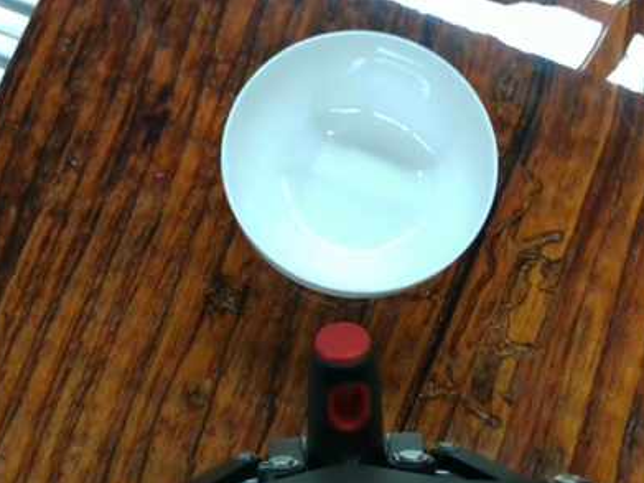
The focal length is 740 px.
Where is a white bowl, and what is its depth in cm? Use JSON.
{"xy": [359, 149], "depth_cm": 48.0}
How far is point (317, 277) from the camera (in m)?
0.412
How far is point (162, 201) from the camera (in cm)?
47.6
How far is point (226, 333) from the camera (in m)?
0.461
